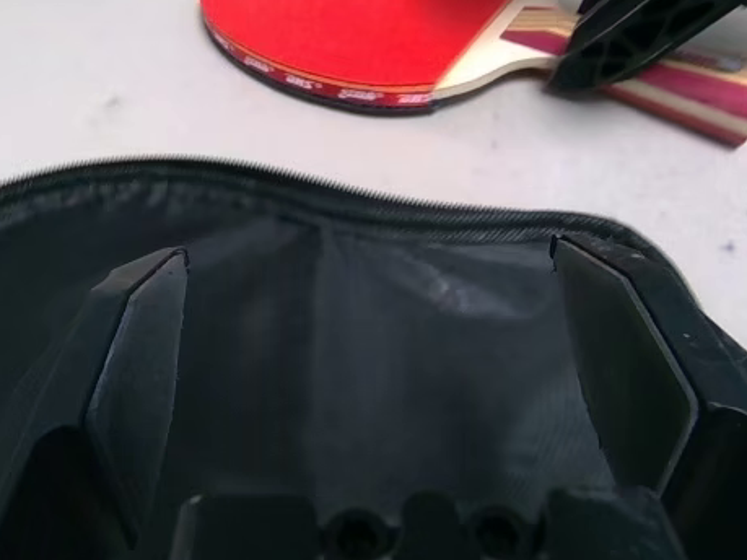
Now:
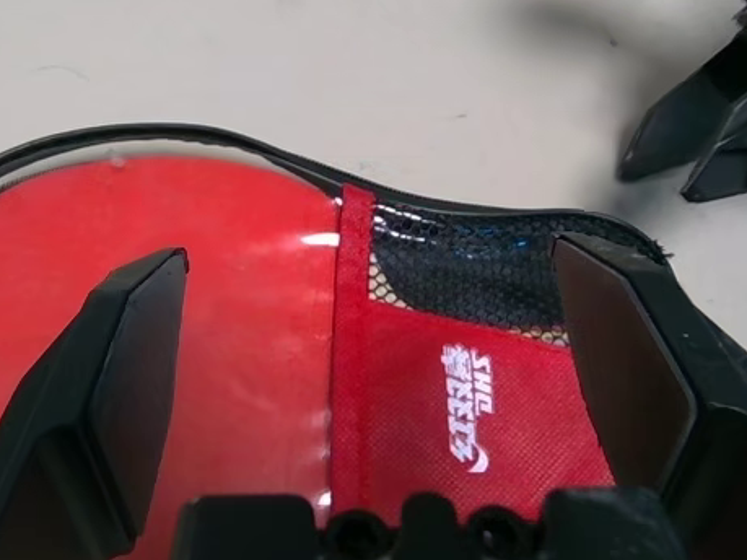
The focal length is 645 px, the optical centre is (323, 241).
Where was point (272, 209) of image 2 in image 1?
hidden
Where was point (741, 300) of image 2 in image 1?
hidden
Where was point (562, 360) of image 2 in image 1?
hidden
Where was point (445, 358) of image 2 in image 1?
out of view
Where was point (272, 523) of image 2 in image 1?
on the gripper
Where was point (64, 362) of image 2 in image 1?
on the gripper
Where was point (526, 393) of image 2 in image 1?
out of view
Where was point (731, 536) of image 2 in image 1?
on the gripper
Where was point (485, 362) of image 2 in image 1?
out of view
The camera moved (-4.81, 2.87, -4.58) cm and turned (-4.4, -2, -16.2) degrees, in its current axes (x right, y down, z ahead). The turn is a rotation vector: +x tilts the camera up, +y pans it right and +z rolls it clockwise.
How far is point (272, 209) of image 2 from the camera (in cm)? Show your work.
Match in image 1: hidden, so can't triangulate
Depth by eye ≈ 22.2 cm
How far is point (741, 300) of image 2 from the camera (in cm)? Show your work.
Match in image 1: hidden, so can't triangulate
Depth by eye ≈ 24.0 cm
